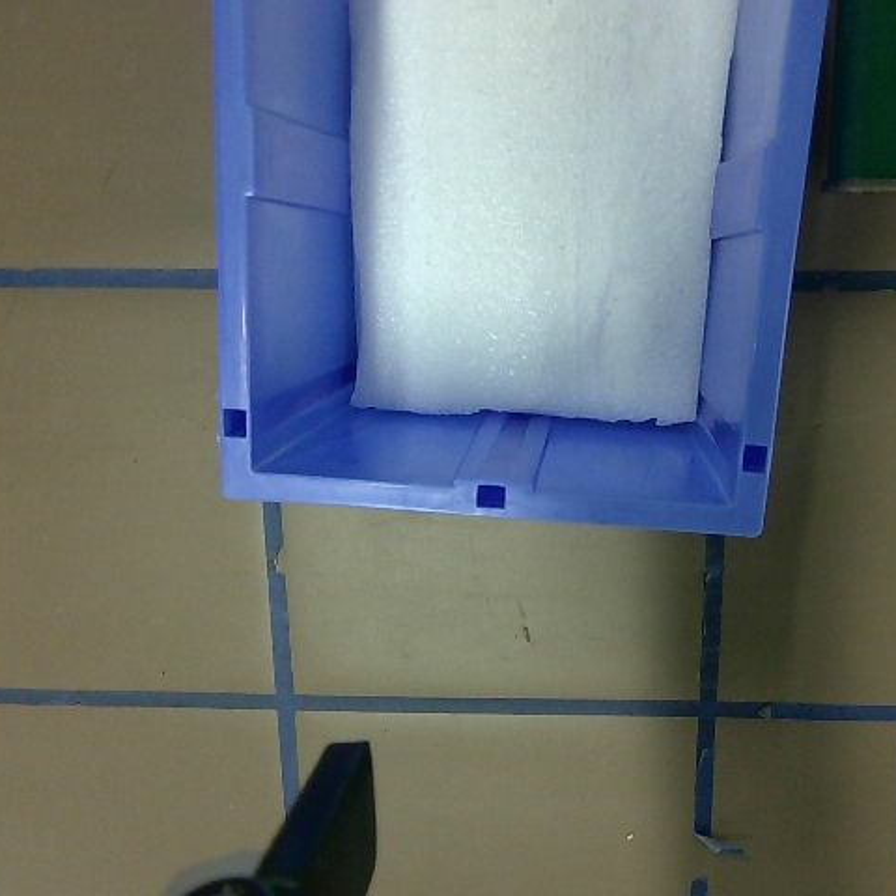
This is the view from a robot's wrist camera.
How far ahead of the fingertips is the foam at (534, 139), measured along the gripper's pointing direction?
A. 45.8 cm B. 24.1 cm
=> B
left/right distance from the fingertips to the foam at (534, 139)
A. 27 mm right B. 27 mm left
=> B
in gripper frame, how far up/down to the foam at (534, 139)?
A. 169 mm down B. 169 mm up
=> B
